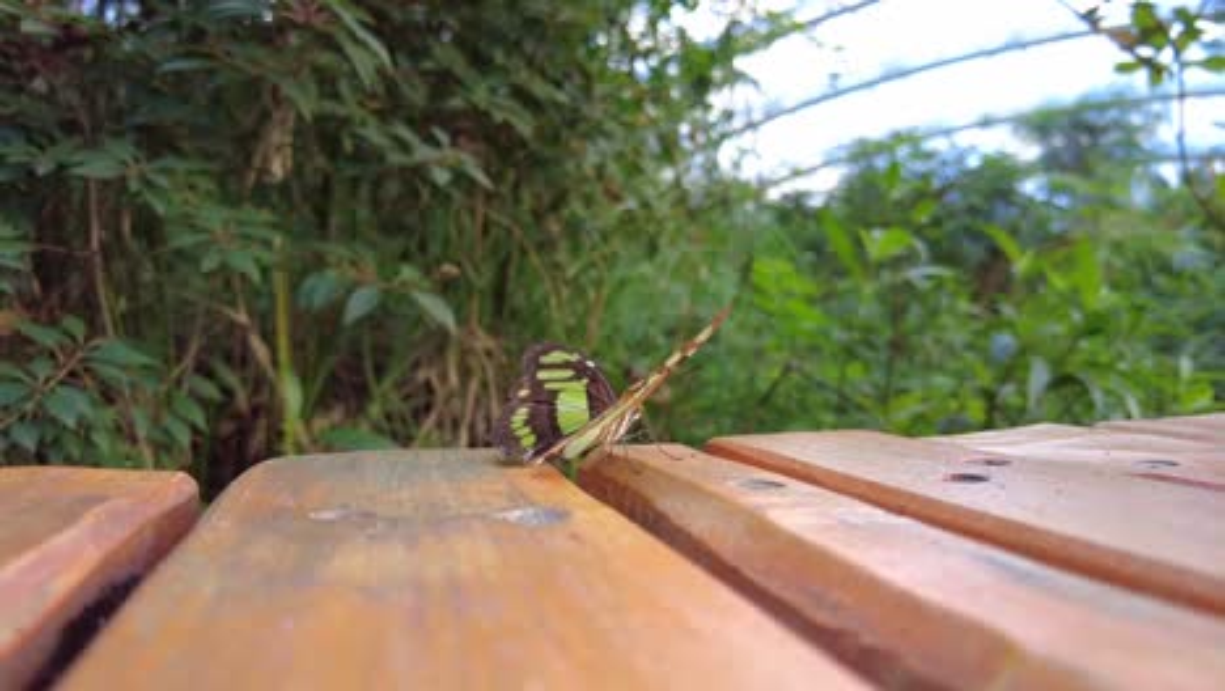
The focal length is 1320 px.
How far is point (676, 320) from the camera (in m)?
1.024
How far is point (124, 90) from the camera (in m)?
0.696
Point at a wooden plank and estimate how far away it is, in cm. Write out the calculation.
Pixel: (1016, 435)
Opposite edges: (930, 438), (1087, 430)
Size in pixels = √((1087 − 930)² + (438 − 430)²) = 157 px
Real size ≈ 6.6 cm
Distance = focal length × real size / size in pixels = 1320 × 6.6 / 157 = 55.5 cm
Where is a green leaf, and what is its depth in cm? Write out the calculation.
Pixel: (354, 438)
Opposite edges: (320, 435), (396, 446)
Size in pixels = √((396 − 320)² + (446 − 435)²) = 77 px
Real size ≈ 4.4 cm
Distance = focal length × real size / size in pixels = 1320 × 4.4 / 77 = 75.4 cm
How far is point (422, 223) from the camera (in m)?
0.853
